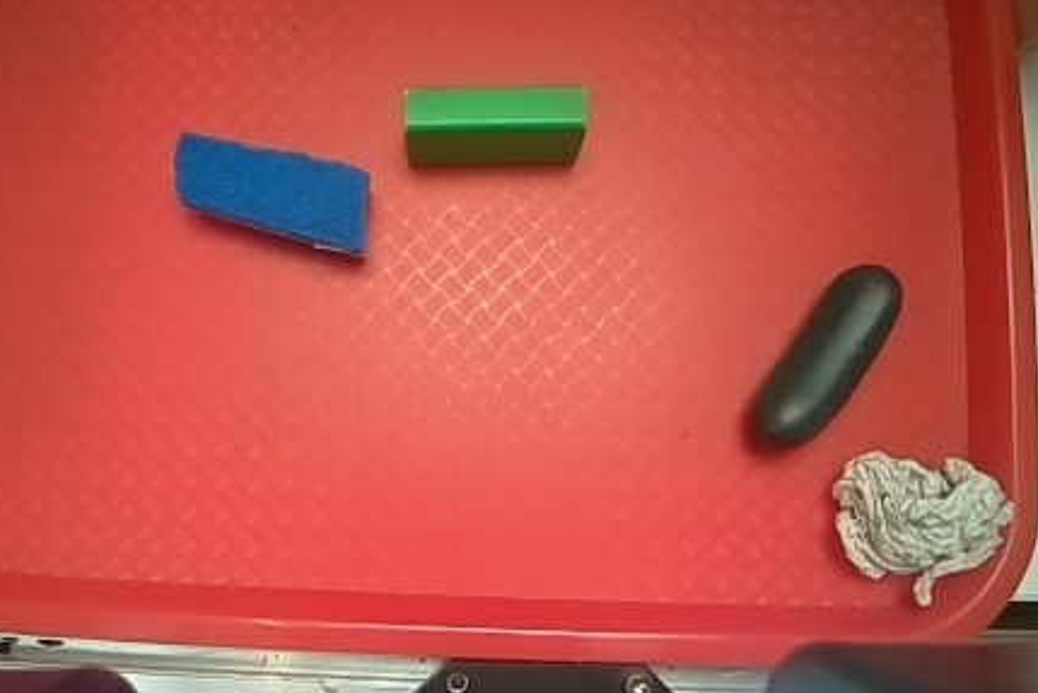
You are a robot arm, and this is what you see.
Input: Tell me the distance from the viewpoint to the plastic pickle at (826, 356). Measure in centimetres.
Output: 26.2 cm
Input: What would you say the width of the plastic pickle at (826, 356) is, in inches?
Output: 1.0 in
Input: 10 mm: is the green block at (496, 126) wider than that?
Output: yep
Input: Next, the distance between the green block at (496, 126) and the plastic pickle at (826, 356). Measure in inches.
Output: 5.3 in
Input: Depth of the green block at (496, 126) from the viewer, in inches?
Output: 10.4 in
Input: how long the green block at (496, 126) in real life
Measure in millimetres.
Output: 61 mm
